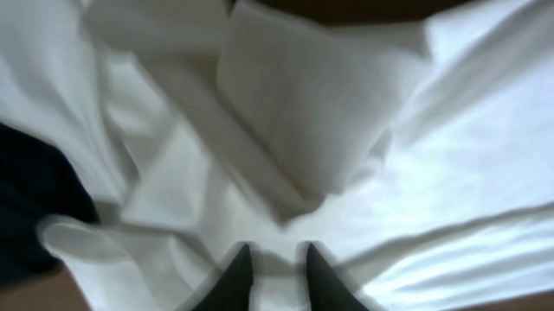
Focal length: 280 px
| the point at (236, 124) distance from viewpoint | 14.3cm |
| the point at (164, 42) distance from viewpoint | 13.8cm |
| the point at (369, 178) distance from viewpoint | 18.5cm |
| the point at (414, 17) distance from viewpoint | 14.5cm |
